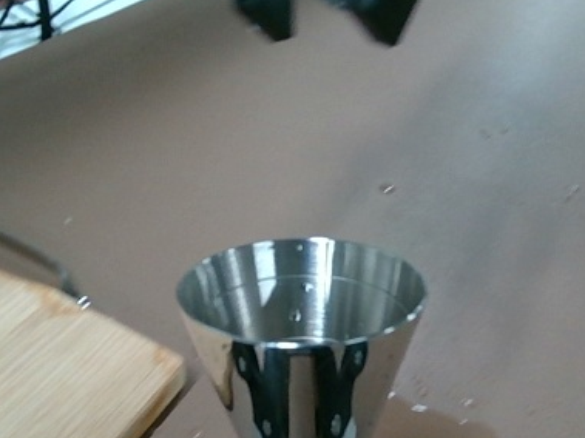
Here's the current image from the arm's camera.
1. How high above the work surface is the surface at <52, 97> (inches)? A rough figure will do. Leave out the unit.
0
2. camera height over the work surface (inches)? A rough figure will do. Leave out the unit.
10
